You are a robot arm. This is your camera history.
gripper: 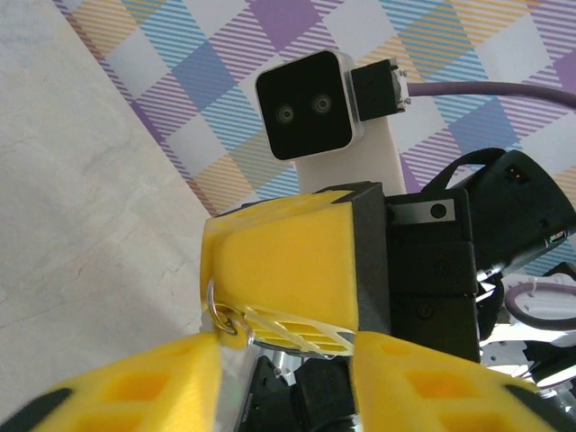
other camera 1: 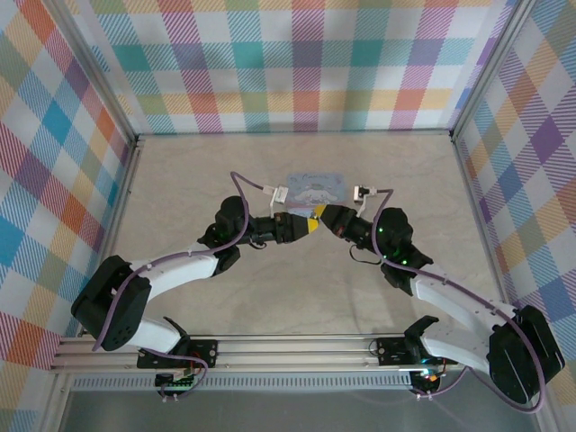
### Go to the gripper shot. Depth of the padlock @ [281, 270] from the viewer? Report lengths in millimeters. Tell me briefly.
Around 84 millimetres.

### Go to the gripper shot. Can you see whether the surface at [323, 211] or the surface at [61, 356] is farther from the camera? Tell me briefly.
The surface at [61, 356], I'd say.

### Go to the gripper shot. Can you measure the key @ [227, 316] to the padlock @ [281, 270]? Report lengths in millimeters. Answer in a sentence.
I'd say 17 millimetres.

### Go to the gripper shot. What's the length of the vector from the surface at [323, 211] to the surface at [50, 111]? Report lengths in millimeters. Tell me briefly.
Straight line: 459 millimetres.

